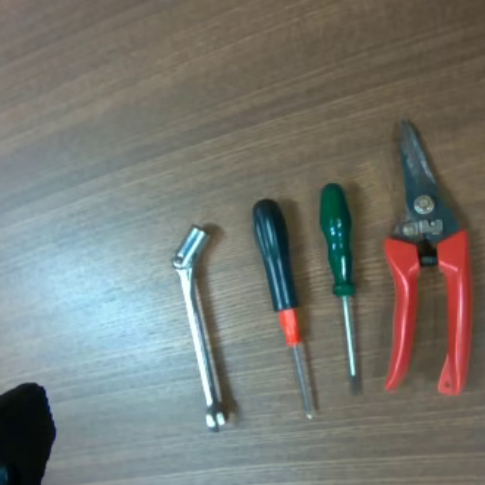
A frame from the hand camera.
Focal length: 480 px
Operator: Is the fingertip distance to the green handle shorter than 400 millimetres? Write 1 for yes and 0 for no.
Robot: 1
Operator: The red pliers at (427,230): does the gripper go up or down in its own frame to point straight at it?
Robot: down
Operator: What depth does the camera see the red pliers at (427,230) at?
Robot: 297 millimetres
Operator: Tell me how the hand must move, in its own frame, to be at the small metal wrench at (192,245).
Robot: left 65 millimetres, then down 77 millimetres, then forward 236 millimetres
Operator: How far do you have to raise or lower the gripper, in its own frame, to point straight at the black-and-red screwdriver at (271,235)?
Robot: down 61 millimetres
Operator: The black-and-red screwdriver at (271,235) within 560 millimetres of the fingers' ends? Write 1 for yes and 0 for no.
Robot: 1
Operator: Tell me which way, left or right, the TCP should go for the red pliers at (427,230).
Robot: right
